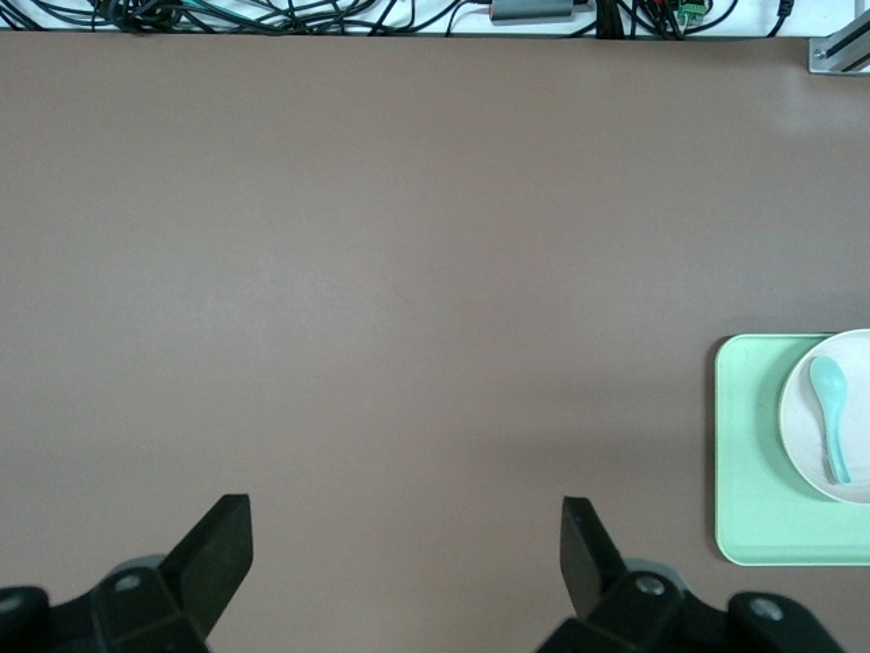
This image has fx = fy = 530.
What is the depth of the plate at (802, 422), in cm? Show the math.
Real size ≈ 17.5 cm
Edges: (824, 340), (824, 493)
Apparent size = 493 − 340 = 153 px
Depth = focal length × real size ÷ apparent size = 530 × 17.5 ÷ 153 = 60.6 cm
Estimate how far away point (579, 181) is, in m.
0.619
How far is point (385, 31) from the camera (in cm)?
62.1
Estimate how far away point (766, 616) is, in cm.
9.3
